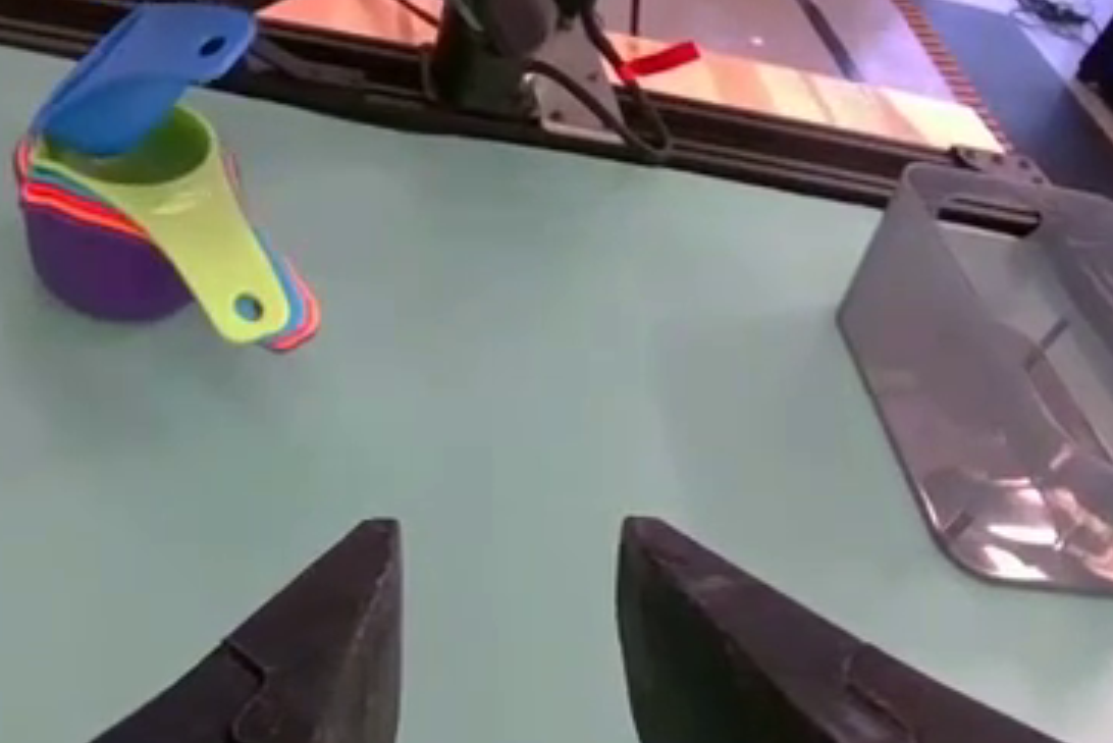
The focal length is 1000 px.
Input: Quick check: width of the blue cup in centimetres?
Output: 3.3 cm
